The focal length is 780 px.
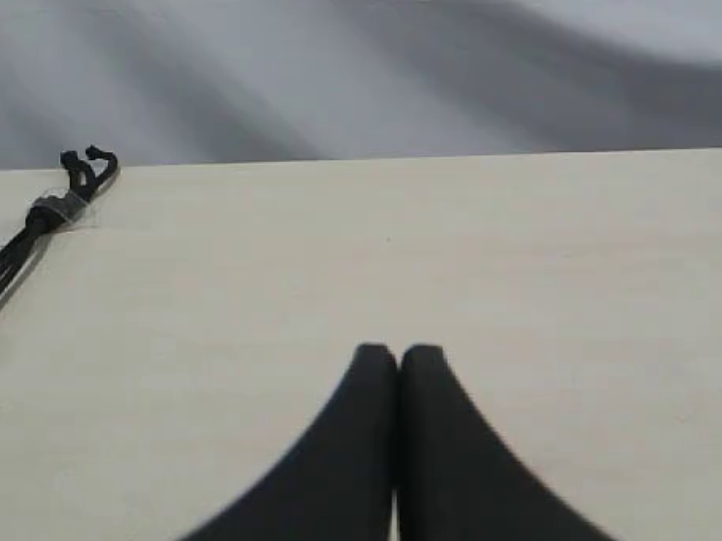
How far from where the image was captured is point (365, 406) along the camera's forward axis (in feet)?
0.316

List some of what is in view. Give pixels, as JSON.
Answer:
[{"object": "band", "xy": [64, 211]}]

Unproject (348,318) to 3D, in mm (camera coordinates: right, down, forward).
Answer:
(-8, 30, 500)

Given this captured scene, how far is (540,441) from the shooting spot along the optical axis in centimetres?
39.8

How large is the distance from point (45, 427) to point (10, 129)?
0.786 m

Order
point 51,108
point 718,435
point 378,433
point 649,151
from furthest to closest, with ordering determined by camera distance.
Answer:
point 51,108 → point 649,151 → point 718,435 → point 378,433

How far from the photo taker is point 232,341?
48.7cm

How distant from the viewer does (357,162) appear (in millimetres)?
706

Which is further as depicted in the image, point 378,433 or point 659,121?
point 659,121

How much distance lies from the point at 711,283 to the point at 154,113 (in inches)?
30.32

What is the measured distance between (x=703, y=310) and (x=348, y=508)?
459 mm

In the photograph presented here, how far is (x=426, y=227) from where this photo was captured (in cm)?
59.3

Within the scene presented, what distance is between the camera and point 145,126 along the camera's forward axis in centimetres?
105.8

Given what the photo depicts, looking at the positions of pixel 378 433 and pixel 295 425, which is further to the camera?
pixel 295 425

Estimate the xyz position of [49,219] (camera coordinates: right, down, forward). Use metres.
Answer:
(-0.245, -0.041, 0.625)

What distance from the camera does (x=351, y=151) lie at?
40.72 inches

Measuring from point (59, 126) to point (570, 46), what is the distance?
2.264ft

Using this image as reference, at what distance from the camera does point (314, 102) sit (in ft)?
3.303
